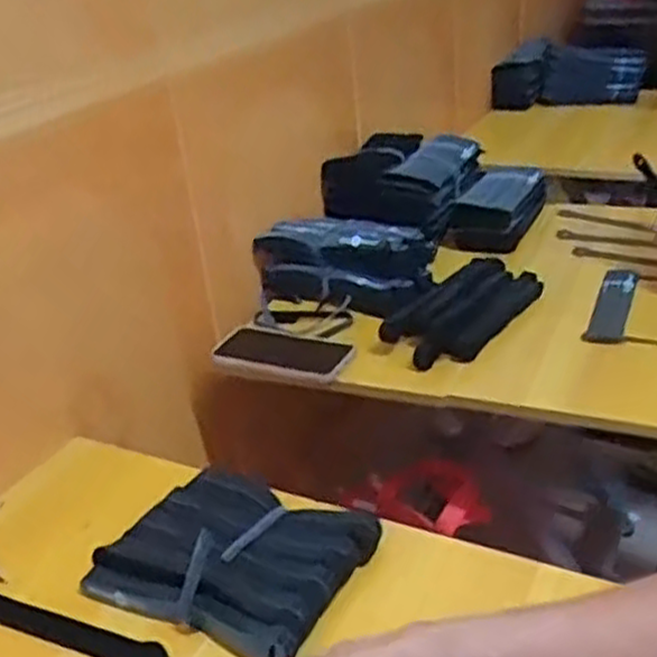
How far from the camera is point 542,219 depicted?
1.273 metres

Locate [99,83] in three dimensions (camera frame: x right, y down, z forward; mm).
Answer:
(-249, -266, 892)

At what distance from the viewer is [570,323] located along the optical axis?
40.02 inches

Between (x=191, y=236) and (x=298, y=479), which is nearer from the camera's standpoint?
(x=191, y=236)

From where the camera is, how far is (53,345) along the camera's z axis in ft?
2.937

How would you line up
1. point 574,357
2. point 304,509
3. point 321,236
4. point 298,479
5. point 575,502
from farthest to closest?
point 298,479, point 575,502, point 321,236, point 574,357, point 304,509

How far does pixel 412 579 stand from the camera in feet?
2.185

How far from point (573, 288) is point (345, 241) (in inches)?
12.06

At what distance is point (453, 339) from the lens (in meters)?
0.992

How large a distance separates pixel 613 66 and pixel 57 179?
1346 mm

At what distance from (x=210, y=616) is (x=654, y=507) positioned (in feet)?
3.301

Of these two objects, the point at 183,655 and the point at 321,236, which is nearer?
the point at 183,655

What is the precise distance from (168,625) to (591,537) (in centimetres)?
99.4

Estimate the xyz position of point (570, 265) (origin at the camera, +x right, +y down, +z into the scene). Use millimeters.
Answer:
(333, -87, 1130)

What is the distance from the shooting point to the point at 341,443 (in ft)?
4.974

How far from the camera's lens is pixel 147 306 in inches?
38.97

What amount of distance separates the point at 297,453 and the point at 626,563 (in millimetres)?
619

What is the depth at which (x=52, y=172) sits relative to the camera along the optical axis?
879 mm

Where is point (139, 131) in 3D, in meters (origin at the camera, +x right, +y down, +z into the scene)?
(-0.216, -0.224, 0.935)

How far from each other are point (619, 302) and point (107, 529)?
2.344 ft

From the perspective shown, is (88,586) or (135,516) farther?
(135,516)

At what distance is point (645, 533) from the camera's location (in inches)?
54.37

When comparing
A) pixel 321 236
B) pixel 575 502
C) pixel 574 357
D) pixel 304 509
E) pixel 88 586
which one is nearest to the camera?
pixel 88 586
